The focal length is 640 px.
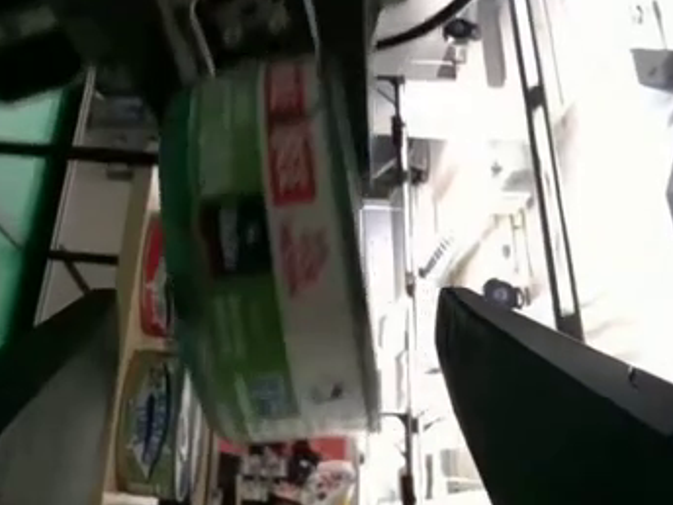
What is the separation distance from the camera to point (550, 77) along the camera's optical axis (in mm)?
3721

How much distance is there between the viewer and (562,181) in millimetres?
3442

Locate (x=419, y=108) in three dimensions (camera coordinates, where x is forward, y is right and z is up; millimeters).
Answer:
(4637, 573, 1030)

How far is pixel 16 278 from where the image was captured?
53.0 centimetres

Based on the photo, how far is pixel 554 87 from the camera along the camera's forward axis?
12.170 feet

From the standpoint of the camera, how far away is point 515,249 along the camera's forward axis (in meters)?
4.515

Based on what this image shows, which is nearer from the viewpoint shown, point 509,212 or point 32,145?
point 32,145

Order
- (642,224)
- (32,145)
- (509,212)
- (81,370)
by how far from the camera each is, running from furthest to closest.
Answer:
(509,212)
(642,224)
(32,145)
(81,370)

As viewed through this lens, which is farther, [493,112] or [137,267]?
[493,112]

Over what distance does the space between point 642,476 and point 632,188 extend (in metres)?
3.153

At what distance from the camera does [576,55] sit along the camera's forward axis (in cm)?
362.6

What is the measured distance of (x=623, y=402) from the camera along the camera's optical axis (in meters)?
0.073

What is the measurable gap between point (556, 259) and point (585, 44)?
1208 millimetres

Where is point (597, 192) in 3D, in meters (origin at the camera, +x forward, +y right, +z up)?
(3.253, 1.223, 0.292)

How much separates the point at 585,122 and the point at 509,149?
3.567 ft

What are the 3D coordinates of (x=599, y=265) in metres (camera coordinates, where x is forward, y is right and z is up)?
(3.187, 1.198, -0.051)

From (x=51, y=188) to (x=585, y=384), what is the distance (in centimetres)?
60.4

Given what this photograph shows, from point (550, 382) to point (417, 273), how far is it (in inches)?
178.58

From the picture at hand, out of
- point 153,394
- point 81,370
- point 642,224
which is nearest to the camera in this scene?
point 81,370

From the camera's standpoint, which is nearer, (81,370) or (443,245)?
(81,370)

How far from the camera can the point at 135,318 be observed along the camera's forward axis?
0.359 metres

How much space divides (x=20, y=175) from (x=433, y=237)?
163.97 inches

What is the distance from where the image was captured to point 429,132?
459.9 cm
